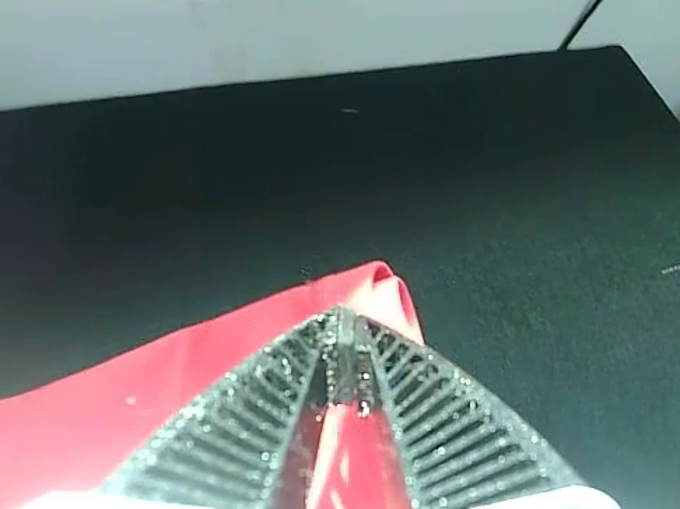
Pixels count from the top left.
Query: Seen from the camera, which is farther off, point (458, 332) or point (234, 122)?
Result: point (234, 122)
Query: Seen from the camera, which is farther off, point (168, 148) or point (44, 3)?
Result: point (168, 148)
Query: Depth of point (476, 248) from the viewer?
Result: ~12.0 inches
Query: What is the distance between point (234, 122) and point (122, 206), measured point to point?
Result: ~2.8 inches
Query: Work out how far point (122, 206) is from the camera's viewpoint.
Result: ~11.4 inches
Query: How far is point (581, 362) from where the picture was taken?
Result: ~11.1 inches
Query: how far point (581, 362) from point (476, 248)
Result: ~2.8 inches
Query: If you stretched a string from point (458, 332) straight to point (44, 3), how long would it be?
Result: ~8.7 inches
